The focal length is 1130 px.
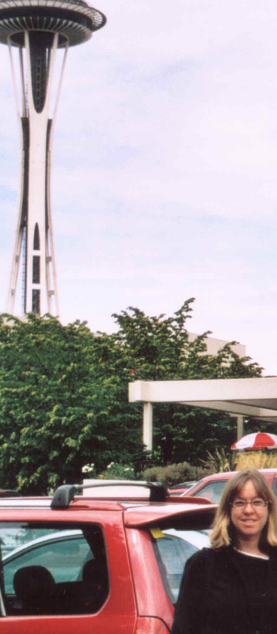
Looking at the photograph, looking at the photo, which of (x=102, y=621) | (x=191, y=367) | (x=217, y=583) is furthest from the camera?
(x=191, y=367)

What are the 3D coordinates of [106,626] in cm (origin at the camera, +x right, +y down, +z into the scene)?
(-13, 131, 478)

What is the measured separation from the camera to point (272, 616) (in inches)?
150

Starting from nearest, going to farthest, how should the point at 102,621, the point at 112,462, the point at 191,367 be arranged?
the point at 102,621, the point at 112,462, the point at 191,367

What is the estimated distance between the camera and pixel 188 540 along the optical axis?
531cm

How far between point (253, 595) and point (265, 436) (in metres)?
26.6

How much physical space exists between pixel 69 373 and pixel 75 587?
30.2 metres

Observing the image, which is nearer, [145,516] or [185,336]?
[145,516]

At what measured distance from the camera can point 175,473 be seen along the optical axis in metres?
30.2

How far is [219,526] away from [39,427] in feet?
101

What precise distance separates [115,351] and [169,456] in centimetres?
505

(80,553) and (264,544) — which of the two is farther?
(80,553)

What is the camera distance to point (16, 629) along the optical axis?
16.2 feet

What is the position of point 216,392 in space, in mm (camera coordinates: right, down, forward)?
(2522, 2443, 36755)

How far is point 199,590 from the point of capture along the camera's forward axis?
3.87 meters

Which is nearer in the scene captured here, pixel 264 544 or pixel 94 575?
pixel 264 544

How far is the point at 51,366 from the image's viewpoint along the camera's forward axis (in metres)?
35.9

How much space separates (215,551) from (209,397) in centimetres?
3306

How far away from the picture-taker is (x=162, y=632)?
15.4ft

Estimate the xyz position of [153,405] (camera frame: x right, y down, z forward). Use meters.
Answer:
(0.57, 3.28, 42.09)

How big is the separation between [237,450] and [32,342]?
7764mm

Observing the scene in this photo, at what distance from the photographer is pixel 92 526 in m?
5.07

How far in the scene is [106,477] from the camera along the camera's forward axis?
32.2 metres
